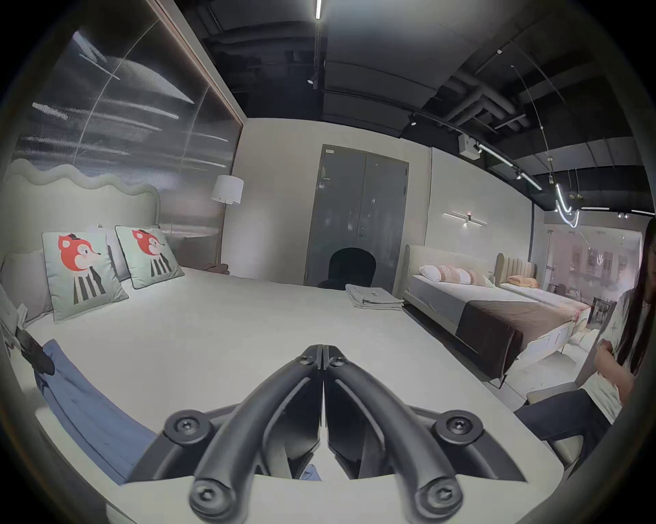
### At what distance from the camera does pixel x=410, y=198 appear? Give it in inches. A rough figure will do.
114 in

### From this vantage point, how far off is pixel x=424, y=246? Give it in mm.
2997 mm

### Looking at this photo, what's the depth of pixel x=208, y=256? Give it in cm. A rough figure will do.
236 cm

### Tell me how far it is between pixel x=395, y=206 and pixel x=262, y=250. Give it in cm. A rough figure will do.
218 cm

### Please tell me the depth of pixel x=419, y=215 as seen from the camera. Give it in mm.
2934 mm

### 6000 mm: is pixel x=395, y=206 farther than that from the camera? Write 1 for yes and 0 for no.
0

